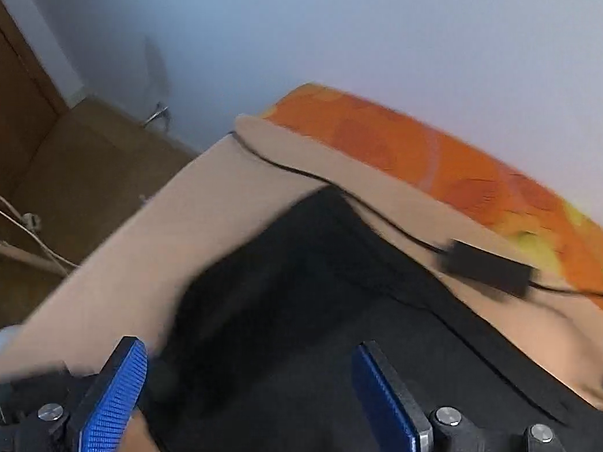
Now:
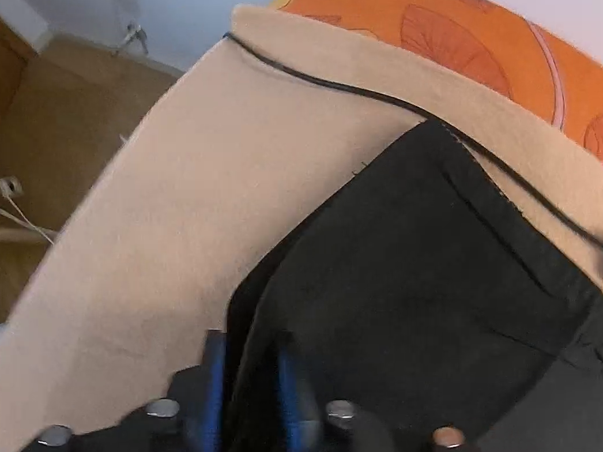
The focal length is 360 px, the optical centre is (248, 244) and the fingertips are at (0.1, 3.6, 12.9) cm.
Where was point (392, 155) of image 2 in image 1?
[300, 207]
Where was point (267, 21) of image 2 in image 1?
[257, 126]
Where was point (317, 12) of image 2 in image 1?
[287, 122]
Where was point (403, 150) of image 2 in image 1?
[308, 204]
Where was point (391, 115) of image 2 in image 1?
[312, 185]
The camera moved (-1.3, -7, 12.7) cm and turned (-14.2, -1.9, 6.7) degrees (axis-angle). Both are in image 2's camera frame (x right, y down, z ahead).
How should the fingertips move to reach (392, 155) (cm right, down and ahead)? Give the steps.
Match in image 1: (300, 207)
Lens distortion: too large to triangulate
Depth by eye: about 13.5 cm
Right of the camera: about 5.9 cm
Down from the camera: about -3.6 cm
From the fingertips = (right, down, depth) - fingertips = (5.9, -3.6, 13.5) - (0.1, 3.6, 12.9) = (5.8, -7.2, 0.6) cm
Between the fingers? no
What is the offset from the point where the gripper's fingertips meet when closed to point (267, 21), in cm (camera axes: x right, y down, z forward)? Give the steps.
Match in image 1: (257, 126)
Lens distortion: too large to triangulate
Depth by eye: about 19.7 cm
Right of the camera: about 1.3 cm
Down from the camera: about -14.3 cm
From the fingertips = (right, down, depth) - fingertips = (1.3, -14.3, 19.7) - (0.1, 3.6, 12.9) = (1.2, -17.9, 6.8) cm
Between the fingers? no
